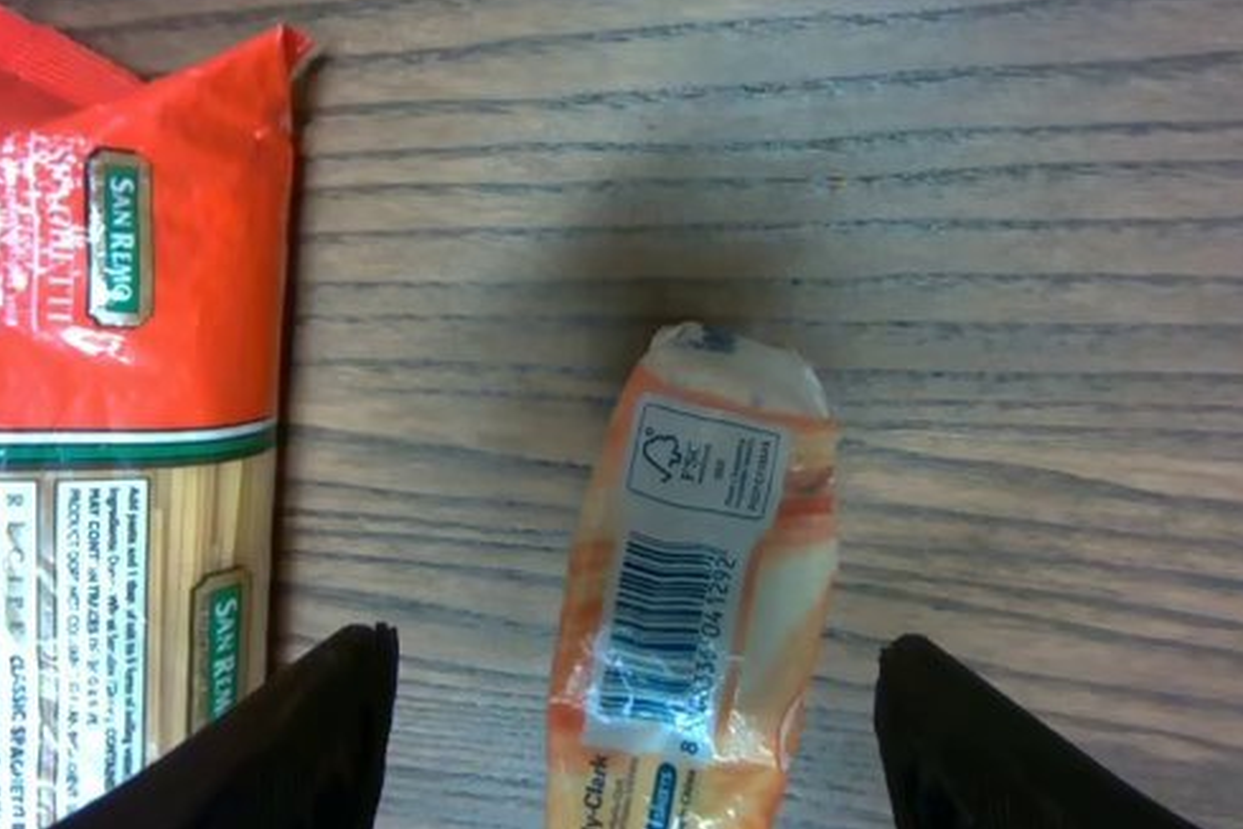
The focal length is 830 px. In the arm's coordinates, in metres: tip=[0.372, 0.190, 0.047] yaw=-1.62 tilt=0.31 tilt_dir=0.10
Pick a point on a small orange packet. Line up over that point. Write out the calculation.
Small orange packet: at (695, 586)
Spot straight below the gripper: (634, 669)
Error right in the image ~ 0.007 m
Error up in the image ~ 0.010 m
Image right, in the arm's axes = (cos(yaw), sin(yaw)) = (cos(-1.62), sin(-1.62)) = (-0.049, -0.999)
Image up, in the arm's axes = (-sin(yaw), cos(yaw)) = (0.999, -0.049)
Move = error right * image right + error up * image up = 0.007 * (-0.049, -0.999) + 0.010 * (0.999, -0.049) = (0.010, -0.007) m
Goal = tip + move = (0.372, 0.190) + (0.010, -0.007) = (0.382, 0.183) m
Length of the move = sqrt(0.010**2 + (-0.007)**2) = 0.012 m
Already lined up (within 0.02 m)? 0.012 < 0.02, so yes
